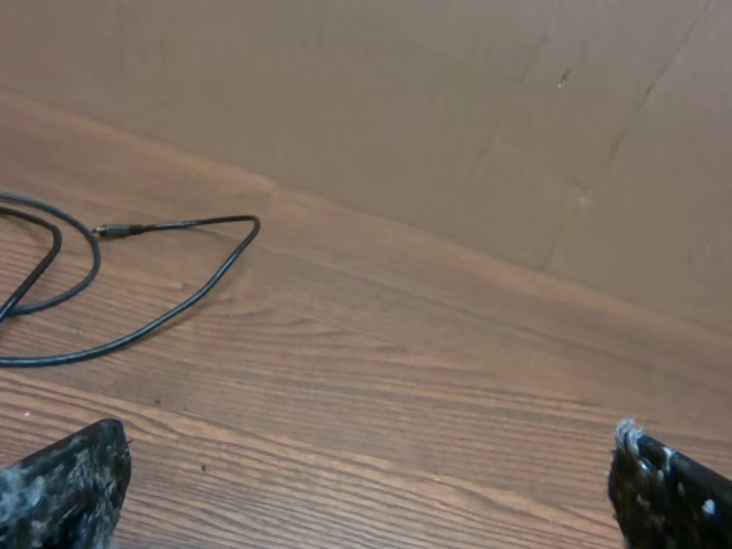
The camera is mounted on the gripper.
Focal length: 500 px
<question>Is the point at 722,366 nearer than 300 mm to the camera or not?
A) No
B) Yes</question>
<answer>A</answer>
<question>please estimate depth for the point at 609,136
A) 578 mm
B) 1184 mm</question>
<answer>A</answer>
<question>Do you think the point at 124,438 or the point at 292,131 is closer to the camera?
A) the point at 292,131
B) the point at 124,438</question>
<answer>B</answer>
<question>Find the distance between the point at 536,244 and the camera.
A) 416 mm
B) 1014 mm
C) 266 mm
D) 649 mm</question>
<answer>D</answer>
